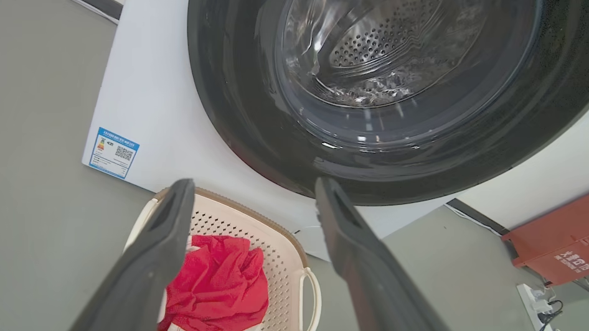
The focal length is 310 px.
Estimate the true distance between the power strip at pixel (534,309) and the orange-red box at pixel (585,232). about 41.3 centimeters
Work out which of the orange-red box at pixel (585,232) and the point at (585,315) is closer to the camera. the orange-red box at pixel (585,232)
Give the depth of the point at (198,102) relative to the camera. about 42.6 centimeters
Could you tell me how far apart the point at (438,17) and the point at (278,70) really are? about 20.8 centimeters
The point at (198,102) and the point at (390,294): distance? about 40.9 centimeters
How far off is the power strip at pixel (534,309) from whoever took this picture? about 136.5 centimeters
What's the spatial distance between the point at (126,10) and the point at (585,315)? about 243.9 centimeters
